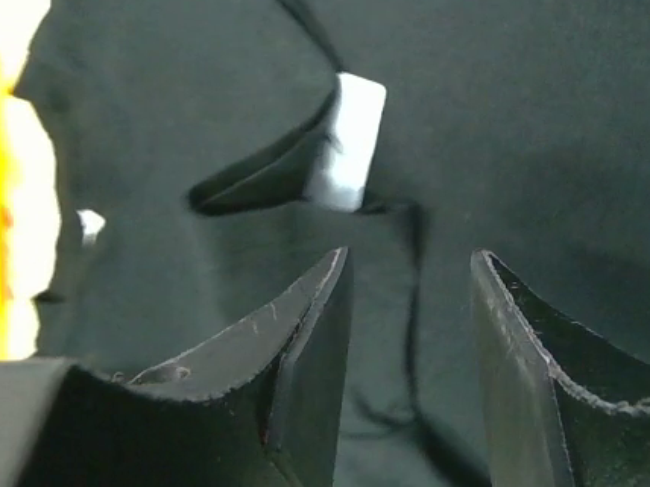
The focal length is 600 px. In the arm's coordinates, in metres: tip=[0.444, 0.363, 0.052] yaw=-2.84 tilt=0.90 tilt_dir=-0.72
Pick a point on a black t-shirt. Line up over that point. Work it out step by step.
Black t-shirt: at (620, 28)
Going straight down, the gripper lands at: (483, 235)
Gap right in the picture ≈ 0.039 m
Gap up in the picture ≈ 0.058 m
Picture right, in the arm's axes = (cos(yaw), sin(yaw)) = (cos(-2.84), sin(-2.84)) = (-0.955, -0.297)
Picture up, in the arm's axes = (-sin(yaw), cos(yaw)) = (0.297, -0.955)
Move = gap right * picture right + gap up * picture up = 0.039 * (-0.955, -0.297) + 0.058 * (0.297, -0.955) = (-0.020, -0.067) m
Target = tip + move = (0.444, 0.363) + (-0.020, -0.067) = (0.424, 0.296) m
Length of the move = sqrt((-0.020)^2 + (-0.067)^2) = 0.070 m
Already lined up (within 0.02 m)? 0.070 >= 0.02, so no
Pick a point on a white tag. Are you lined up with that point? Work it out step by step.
White tag: at (336, 184)
Going straight down, the gripper lands at: (483, 235)
Gap right in the picture ≈ -0.058 m
Gap up in the picture ≈ 0.011 m
Picture right, in the arm's axes = (cos(yaw), sin(yaw)) = (cos(-2.84), sin(-2.84)) = (-0.955, -0.297)
Picture up, in the arm's axes = (-sin(yaw), cos(yaw)) = (0.297, -0.955)
Move = gap right * picture right + gap up * picture up = -0.058 * (-0.955, -0.297) + 0.011 * (0.297, -0.955) = (0.059, 0.007) m
Target = tip + move = (0.444, 0.363) + (0.059, 0.007) = (0.503, 0.370) m
Length of the move = sqrt(0.059^2 + 0.007^2) = 0.059 m
Lined up (within 0.02 m)? 0.059 >= 0.02, so no
